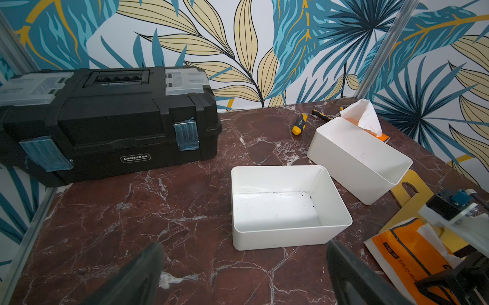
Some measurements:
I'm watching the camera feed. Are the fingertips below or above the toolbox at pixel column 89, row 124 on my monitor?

below

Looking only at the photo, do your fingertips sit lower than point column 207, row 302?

no

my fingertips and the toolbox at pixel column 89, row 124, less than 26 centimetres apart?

no

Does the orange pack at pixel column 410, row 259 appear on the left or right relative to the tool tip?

right

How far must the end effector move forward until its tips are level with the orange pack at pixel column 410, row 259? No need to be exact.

roughly 12 centimetres

